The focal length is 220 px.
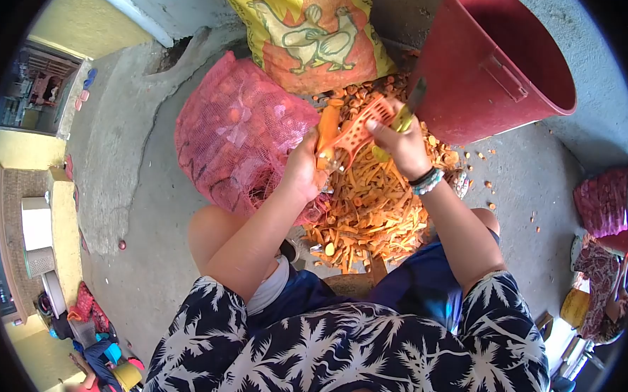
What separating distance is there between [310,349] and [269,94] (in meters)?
0.668

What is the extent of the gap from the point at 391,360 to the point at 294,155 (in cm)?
28.1

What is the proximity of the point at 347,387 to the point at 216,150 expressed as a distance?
0.672m

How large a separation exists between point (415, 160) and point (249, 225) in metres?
0.243

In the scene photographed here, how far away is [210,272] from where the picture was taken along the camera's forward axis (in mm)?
283

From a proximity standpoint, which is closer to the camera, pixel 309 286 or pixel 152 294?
pixel 309 286

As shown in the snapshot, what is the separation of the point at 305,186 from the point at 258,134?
37.4cm

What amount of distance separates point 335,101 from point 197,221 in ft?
2.178

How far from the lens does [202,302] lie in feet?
0.682

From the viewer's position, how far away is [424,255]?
36.4 centimetres

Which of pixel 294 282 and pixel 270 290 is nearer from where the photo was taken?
pixel 270 290

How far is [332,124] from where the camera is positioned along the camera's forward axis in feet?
1.039

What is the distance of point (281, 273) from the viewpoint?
0.379 meters

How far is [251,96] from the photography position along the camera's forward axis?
0.612 meters

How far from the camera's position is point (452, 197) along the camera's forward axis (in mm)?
254

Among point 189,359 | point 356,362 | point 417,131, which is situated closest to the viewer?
point 189,359

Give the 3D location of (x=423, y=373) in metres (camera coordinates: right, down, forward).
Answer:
(0.099, 0.160, 0.127)

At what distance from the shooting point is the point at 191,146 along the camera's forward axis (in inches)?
24.37

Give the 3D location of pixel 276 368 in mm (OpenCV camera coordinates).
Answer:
(-31, 145, 137)

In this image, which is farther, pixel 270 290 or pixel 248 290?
pixel 270 290

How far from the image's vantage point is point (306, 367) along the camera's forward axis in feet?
0.500

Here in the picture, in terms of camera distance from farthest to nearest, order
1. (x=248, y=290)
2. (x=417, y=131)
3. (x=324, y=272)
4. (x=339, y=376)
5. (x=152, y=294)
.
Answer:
(x=152, y=294) → (x=324, y=272) → (x=248, y=290) → (x=417, y=131) → (x=339, y=376)

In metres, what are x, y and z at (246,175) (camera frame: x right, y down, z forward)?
(-0.217, -0.067, 0.675)
